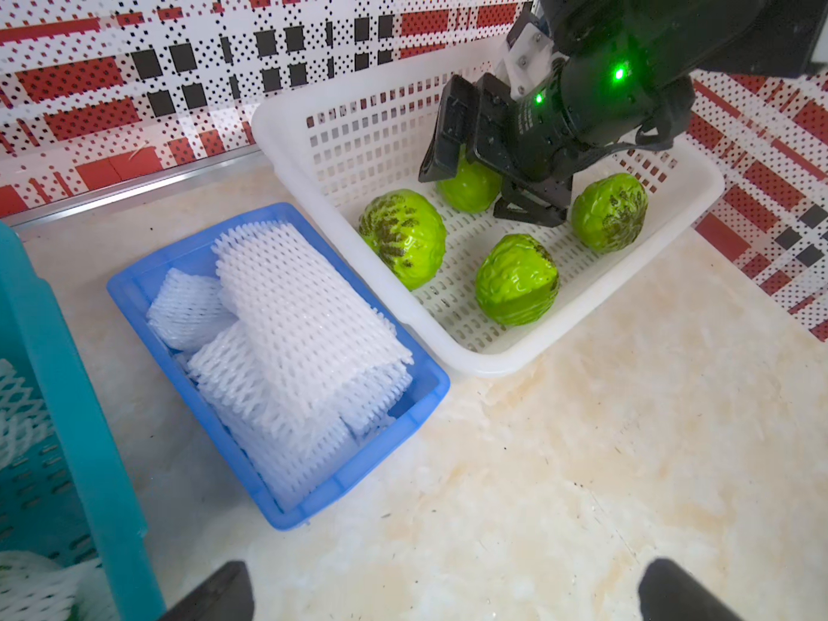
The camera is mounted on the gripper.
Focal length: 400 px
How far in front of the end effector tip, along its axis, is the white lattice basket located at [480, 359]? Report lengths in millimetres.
141 millimetres
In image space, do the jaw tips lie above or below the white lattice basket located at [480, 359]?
below
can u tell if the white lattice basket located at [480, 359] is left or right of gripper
right
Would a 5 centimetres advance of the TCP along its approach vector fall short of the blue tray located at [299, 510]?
yes
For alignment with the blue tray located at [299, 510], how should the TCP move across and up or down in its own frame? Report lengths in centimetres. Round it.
left 8 centimetres, down 8 centimetres
